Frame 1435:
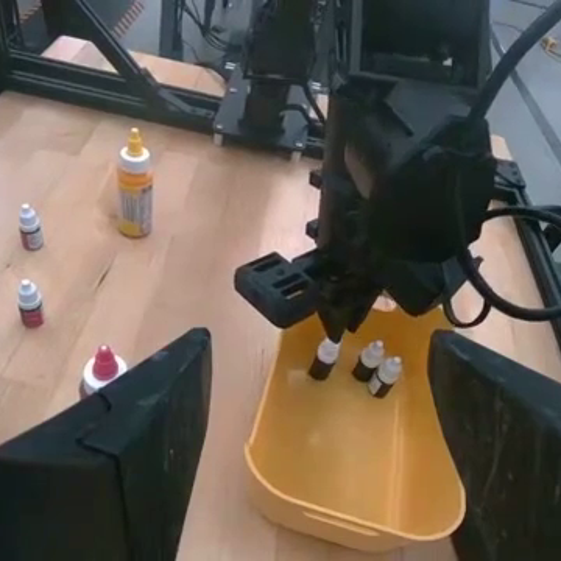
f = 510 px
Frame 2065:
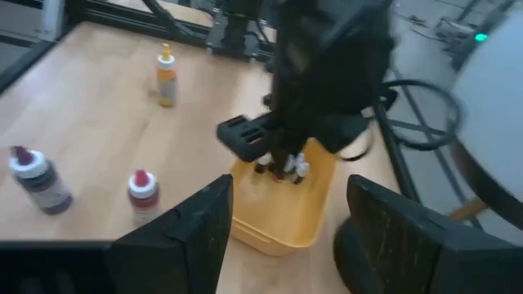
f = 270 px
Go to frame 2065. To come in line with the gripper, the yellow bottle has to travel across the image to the right.
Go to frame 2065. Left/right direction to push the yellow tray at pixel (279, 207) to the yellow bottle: left.
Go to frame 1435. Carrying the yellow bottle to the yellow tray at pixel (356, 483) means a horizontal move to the right in the frame.
